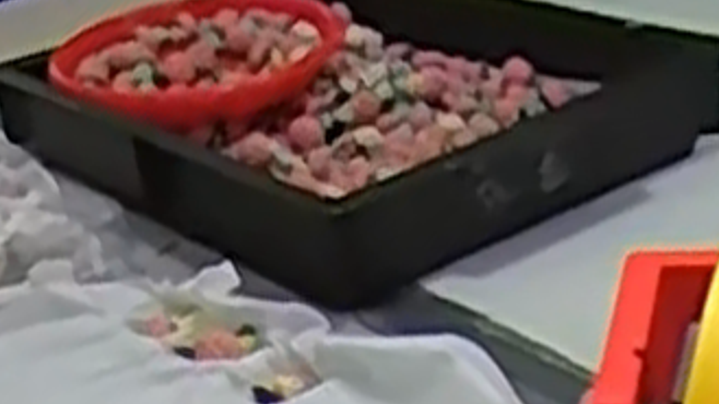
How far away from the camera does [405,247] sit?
0.846 m

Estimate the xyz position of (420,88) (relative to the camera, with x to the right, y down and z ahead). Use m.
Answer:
(0.038, -0.070, 1.049)

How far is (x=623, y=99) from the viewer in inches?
35.57

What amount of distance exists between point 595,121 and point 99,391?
31.7 centimetres

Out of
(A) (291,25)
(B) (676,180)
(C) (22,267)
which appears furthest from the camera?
(A) (291,25)

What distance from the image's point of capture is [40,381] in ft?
2.427

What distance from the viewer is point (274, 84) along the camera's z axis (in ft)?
3.386

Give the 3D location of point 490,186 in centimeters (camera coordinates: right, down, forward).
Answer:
(6.7, -0.8, 86.3)

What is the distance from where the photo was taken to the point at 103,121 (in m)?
1.008

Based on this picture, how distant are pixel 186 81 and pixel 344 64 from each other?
9.9 centimetres

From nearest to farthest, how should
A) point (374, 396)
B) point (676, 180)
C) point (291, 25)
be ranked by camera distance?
point (374, 396), point (676, 180), point (291, 25)

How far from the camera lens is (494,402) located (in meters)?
0.599

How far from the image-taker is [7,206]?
854 millimetres

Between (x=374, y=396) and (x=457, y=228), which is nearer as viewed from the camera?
(x=374, y=396)

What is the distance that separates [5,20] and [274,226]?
25.04 inches

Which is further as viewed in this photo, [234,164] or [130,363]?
[234,164]

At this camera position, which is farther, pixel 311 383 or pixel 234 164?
pixel 234 164

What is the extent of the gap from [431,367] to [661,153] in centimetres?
32.6

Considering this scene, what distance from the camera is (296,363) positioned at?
735mm

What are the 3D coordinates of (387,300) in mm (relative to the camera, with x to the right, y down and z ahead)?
(14, 50, 848)

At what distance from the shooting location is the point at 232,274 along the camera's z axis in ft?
2.658

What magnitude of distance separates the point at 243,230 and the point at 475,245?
175 millimetres

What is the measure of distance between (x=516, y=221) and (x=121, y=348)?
0.777 ft
